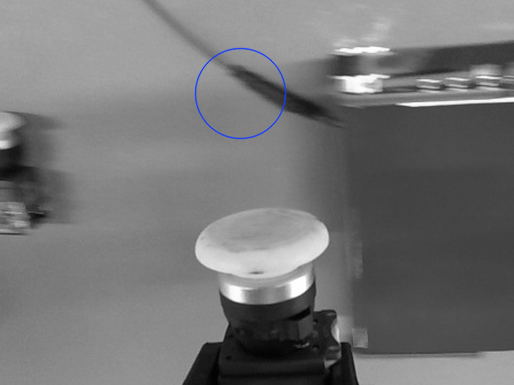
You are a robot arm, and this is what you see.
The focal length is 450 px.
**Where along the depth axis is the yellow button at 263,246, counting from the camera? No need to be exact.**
Close to 128 millimetres.

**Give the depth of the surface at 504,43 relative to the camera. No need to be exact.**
It's roughly 214 millimetres from the lens.

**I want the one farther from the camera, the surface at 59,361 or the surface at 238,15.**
It's the surface at 59,361.

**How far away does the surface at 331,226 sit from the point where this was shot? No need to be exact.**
Around 313 millimetres.

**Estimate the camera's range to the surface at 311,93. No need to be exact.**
It's roughly 282 millimetres from the lens.

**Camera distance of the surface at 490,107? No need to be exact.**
I'd say 203 millimetres.

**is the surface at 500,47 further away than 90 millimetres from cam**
yes

